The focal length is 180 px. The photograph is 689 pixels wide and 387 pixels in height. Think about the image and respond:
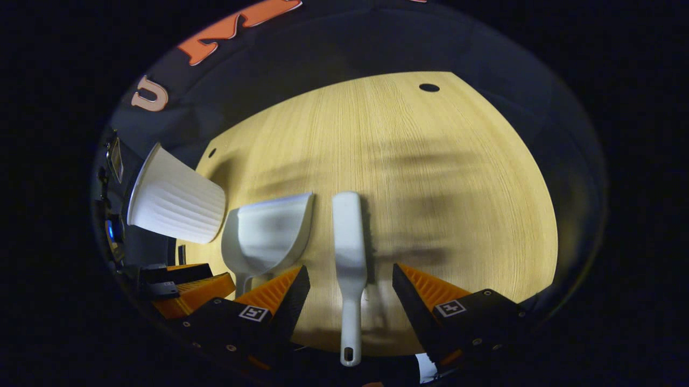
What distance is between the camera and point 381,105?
0.30 meters

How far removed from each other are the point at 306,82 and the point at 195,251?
1.929ft

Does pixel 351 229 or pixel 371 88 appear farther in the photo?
pixel 371 88

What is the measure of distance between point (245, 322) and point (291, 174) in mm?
275

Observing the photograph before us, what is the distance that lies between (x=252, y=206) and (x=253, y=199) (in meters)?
0.03

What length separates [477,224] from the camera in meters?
0.17

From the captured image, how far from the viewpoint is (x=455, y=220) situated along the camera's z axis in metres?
0.19

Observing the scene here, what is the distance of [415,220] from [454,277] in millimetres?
95

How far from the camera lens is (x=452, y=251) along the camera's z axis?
176 mm

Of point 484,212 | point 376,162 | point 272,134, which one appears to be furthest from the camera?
point 272,134

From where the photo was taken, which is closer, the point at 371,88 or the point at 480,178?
the point at 480,178

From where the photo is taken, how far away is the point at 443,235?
0.19 m

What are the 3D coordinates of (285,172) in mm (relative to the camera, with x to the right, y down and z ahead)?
(-99, -77, 304)

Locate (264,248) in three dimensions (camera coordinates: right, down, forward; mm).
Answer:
(-121, 68, 257)

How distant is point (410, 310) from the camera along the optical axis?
9.8 cm

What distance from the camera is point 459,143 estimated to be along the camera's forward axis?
218 millimetres

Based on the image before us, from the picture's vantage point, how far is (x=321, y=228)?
24.2 centimetres

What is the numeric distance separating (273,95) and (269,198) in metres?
0.36

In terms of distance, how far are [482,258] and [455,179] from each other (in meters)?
0.12

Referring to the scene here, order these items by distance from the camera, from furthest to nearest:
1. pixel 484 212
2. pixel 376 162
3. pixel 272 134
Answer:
pixel 272 134 → pixel 376 162 → pixel 484 212

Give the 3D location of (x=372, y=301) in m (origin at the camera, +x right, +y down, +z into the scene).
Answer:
(0.038, 0.125, 0.185)

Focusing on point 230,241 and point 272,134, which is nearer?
point 230,241

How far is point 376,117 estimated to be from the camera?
28.8cm
